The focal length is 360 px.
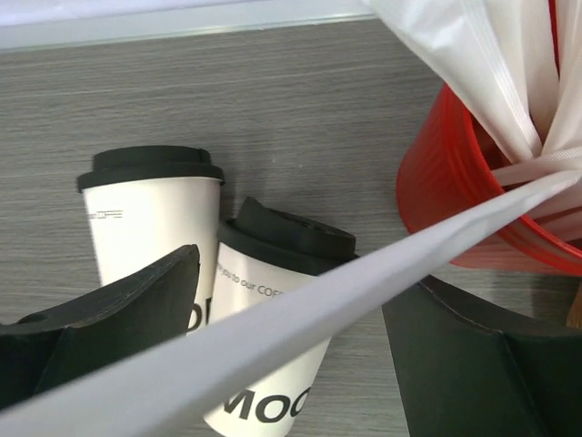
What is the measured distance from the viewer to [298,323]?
0.234ft

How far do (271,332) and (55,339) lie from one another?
3.8cm

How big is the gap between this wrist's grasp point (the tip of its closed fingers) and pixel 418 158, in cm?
8.1

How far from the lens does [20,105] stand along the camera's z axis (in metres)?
0.310

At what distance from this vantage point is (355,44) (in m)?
0.268

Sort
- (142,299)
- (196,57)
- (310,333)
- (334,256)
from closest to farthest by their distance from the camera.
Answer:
(310,333) → (142,299) → (334,256) → (196,57)

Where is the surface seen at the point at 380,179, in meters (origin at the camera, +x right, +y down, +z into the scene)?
(0.063, -0.027, 0.254)

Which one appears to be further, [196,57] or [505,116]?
[196,57]

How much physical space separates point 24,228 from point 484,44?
348 mm

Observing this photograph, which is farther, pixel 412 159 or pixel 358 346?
pixel 358 346

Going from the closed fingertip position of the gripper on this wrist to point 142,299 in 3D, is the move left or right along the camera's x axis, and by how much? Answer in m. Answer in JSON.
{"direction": "left", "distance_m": 0.038}

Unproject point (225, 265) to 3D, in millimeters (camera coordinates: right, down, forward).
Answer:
(-35, 24, 184)

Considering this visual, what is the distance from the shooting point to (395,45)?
0.863 ft

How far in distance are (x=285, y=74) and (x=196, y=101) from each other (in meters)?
0.074

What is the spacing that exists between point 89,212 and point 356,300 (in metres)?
0.182

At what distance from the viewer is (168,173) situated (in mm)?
190

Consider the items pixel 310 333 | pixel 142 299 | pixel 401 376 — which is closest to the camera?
pixel 310 333

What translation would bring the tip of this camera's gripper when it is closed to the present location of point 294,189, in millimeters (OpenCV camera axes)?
(4, -39, 114)

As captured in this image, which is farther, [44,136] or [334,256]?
[44,136]

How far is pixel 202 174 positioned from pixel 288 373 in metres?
0.116

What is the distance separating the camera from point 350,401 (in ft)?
0.789

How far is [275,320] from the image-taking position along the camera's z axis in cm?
7.2

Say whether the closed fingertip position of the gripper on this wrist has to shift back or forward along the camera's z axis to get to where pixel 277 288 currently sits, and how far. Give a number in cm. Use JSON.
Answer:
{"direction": "forward", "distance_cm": 2.3}

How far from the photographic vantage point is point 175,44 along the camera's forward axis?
29.3 centimetres

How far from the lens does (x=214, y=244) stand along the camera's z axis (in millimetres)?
209

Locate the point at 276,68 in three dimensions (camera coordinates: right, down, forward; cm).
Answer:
(-1.2, -11.6, 27.6)
